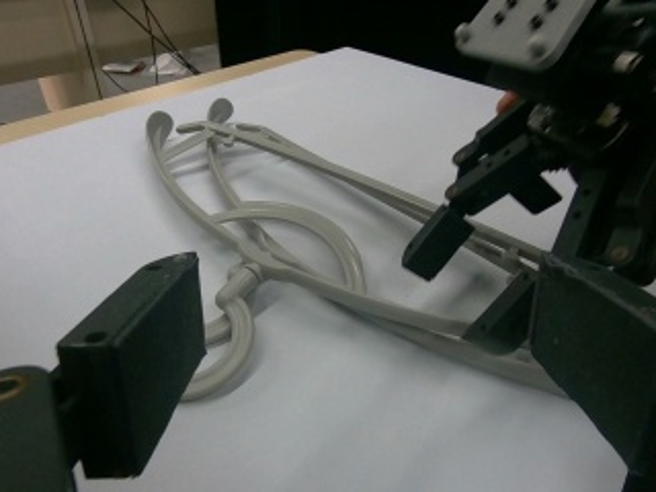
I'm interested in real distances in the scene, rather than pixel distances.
The spot at pixel (345, 394) and the spot at pixel (507, 31) sit about 17.4 centimetres from each other.
The spot at pixel (507, 31) is at a depth of 17.2 centimetres.
Of the spot at pixel (480, 216) and the spot at pixel (515, 179), nearest the camera position is the spot at pixel (515, 179).
Looking through the camera, the spot at pixel (329, 257) is about 29.6 centimetres away.
Between the spot at pixel (345, 394) and the spot at pixel (169, 136), the more distant from the lens is the spot at pixel (169, 136).
The spot at pixel (538, 181) lies at roughly 22.9 centimetres from the camera.
Taking depth into account, the spot at pixel (480, 216) and the spot at pixel (329, 257) are 13.0 centimetres apart.
